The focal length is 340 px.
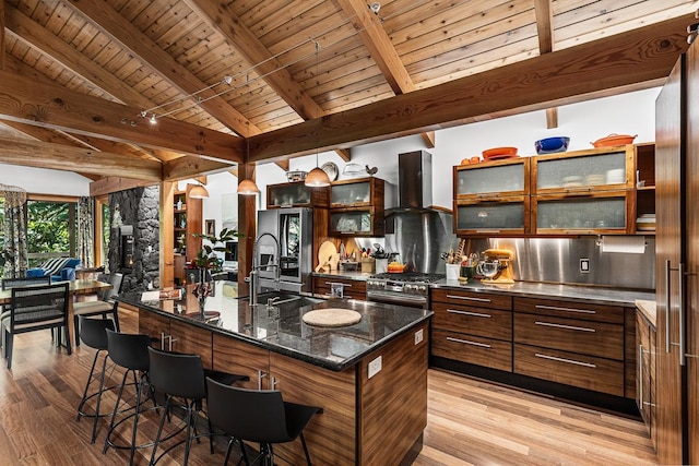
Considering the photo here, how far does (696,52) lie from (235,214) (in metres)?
6.48

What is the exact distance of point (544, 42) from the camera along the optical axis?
240cm

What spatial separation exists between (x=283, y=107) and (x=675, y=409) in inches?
168

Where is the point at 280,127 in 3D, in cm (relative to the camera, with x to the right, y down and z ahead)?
(-98, -150, 474)

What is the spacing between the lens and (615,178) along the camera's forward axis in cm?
292

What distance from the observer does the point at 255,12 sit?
118 inches

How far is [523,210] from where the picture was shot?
3359mm

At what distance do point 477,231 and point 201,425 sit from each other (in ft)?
10.2

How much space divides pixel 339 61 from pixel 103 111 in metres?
2.48

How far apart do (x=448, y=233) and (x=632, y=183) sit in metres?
1.81

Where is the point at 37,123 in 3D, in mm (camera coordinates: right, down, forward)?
(-2807, -983, 3021)

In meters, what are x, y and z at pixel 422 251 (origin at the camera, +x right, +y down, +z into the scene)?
(0.94, 0.24, 4.34)

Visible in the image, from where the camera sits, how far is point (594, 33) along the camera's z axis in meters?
2.45

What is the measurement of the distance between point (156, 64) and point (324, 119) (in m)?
1.83

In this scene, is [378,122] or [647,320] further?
[378,122]

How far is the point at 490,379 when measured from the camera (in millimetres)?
3240

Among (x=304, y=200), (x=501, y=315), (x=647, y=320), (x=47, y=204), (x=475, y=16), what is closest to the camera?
(x=647, y=320)

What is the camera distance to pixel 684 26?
80.9 inches

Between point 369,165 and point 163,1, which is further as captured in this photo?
point 369,165

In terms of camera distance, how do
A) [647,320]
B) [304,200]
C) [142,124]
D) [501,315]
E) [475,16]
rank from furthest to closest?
[304,200], [142,124], [501,315], [475,16], [647,320]

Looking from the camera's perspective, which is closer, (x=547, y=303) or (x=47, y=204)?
(x=547, y=303)

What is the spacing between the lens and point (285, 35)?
3141mm

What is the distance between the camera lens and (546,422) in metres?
2.55
